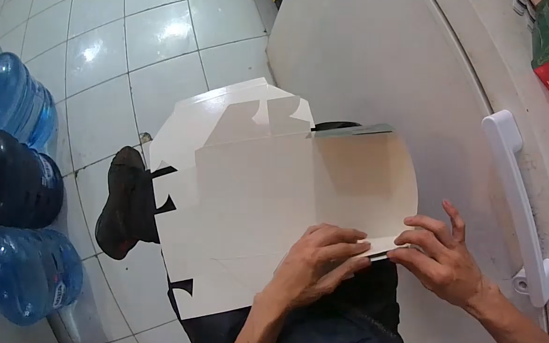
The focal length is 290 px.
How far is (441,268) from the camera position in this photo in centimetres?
27.9

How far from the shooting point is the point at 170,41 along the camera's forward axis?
3.391 feet

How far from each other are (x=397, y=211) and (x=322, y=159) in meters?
0.138

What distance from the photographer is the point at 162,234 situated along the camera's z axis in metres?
0.433

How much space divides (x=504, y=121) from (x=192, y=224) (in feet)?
1.492

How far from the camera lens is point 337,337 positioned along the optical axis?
0.346 meters

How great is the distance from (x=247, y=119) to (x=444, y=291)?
353 mm

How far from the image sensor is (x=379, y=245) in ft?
1.210

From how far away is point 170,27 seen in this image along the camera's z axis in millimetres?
1042

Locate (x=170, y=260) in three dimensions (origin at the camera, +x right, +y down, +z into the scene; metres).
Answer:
(-0.171, 0.138, 0.426)

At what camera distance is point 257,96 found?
0.420 meters

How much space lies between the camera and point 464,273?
0.276 meters

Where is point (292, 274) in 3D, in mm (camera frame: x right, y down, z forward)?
(18, 128, 344)

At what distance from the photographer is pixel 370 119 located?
0.548 m

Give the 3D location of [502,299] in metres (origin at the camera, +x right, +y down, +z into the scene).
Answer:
(0.285, 0.176, 0.261)
